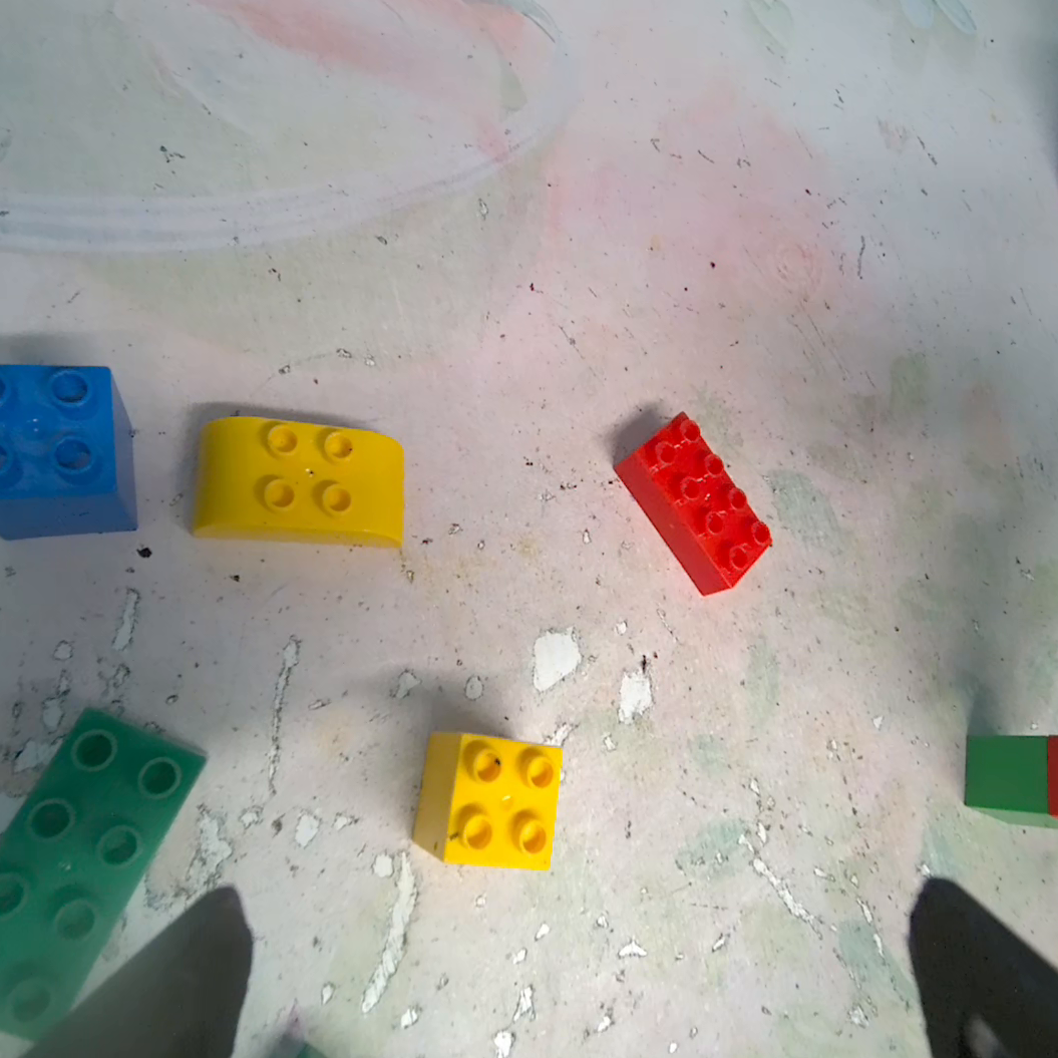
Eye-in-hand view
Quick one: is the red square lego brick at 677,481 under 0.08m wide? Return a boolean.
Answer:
True
